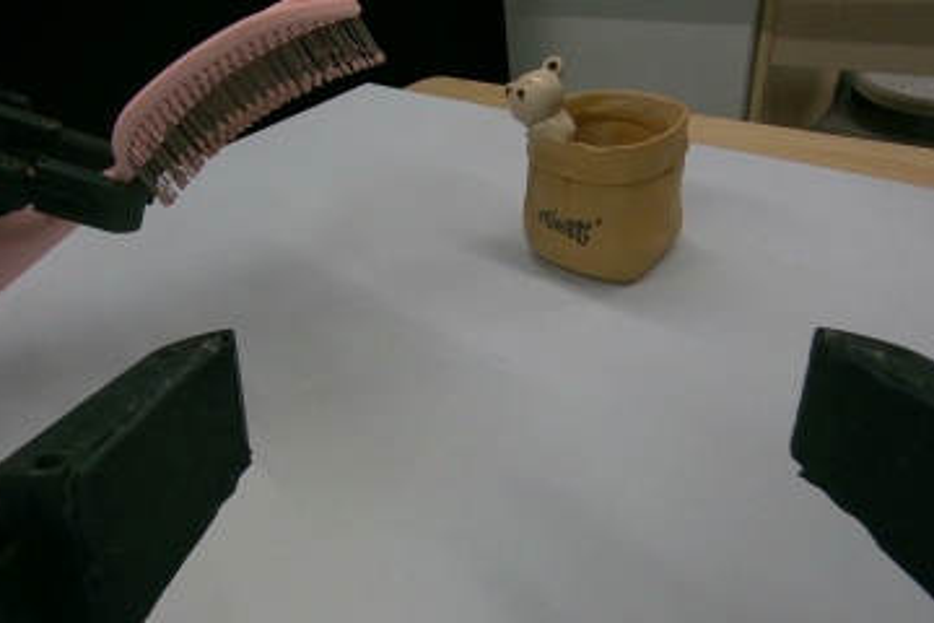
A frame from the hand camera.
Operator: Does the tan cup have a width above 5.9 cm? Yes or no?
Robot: Yes
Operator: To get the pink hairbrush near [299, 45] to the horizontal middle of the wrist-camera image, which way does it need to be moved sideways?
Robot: Right
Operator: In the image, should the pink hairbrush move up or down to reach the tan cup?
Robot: Down
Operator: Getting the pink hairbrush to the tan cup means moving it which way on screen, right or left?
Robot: Right
